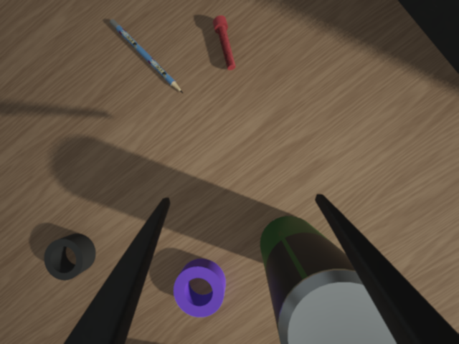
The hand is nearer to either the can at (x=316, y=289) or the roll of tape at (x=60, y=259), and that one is the can.
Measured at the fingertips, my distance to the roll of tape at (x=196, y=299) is 6.8 inches.
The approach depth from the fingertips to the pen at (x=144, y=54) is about 6.9 inches.
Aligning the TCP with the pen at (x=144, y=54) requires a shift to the left.
